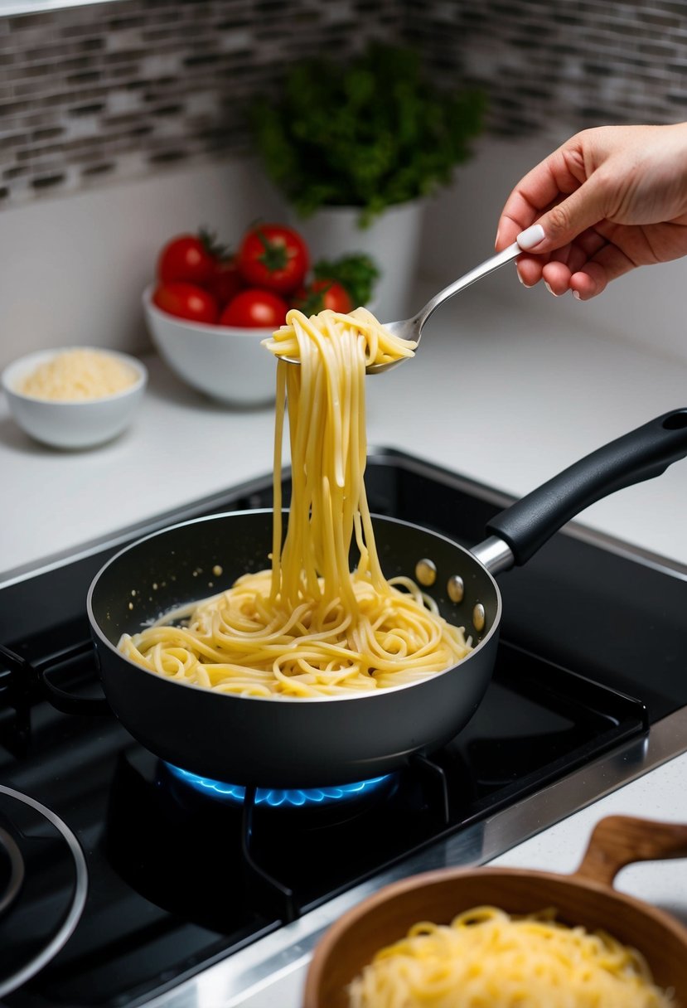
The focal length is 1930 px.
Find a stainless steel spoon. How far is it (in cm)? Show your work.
Position in the image: (433, 304)
Opposite edges: (289, 363), (519, 246)
Span in pixels = √((519 - 289)² + (363 - 246)²) = 258 px
True span ≈ 14.6 cm
Depth = focal length · true span / span in pixels = 1930 · 14.6 / 258 = 109.2 cm
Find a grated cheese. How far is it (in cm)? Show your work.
Position in the image: (79, 376)
Opposite edges: (19, 384), (134, 371)
Span in pixels = √((134 - 19)² + (384 - 371)²) = 116 px
True span ≈ 7.9 cm
Depth = focal length · true span / span in pixels = 1930 · 7.9 / 116 = 131.4 cm
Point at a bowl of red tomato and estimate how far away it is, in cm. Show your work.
Position in the image: (238, 307)
Opposite edges: (155, 346), (359, 256)
Span in pixels = √((359 - 155)² + (346 - 256)²) = 223 px
True span ≈ 15.9 cm
Depth = focal length · true span / span in pixels = 1930 · 15.9 / 223 = 137.6 cm
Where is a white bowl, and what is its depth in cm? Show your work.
Position in the image: (215, 357)
Opposite edges: (145, 317), (275, 389)
Span in pixels = √((275 - 145)² + (389 - 317)²) = 149 px
True span ≈ 10.4 cm
Depth = focal length · true span / span in pixels = 1930 · 10.4 / 149 = 134.7 cm
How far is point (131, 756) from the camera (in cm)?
106.4
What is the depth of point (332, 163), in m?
1.42
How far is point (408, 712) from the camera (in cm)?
97.2
